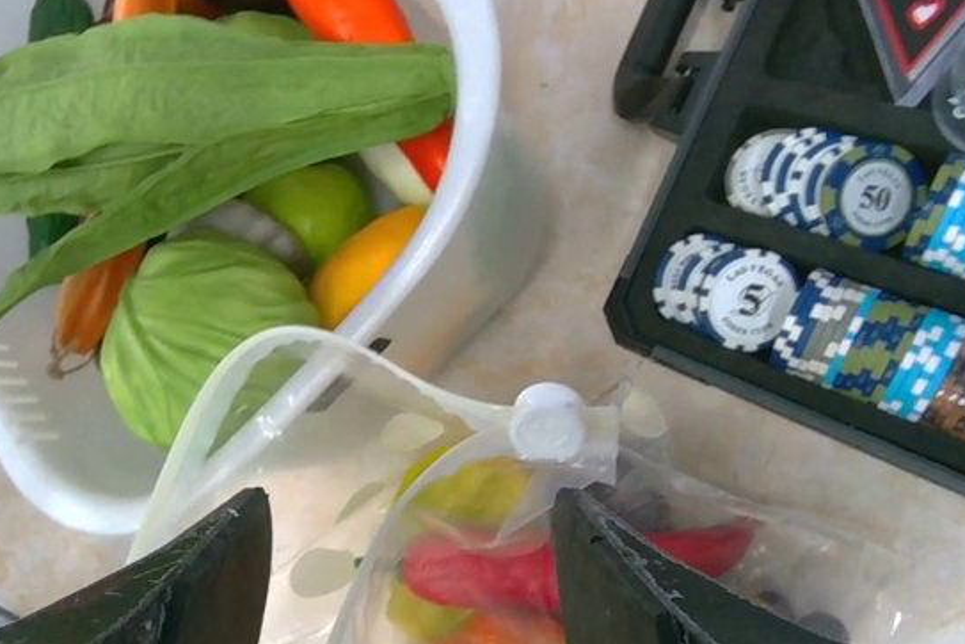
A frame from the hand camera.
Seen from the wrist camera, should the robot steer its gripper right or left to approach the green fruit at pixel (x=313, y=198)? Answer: Left.
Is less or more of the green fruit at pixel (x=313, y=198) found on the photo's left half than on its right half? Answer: More.
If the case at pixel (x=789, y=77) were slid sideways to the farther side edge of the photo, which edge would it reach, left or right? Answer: Left.
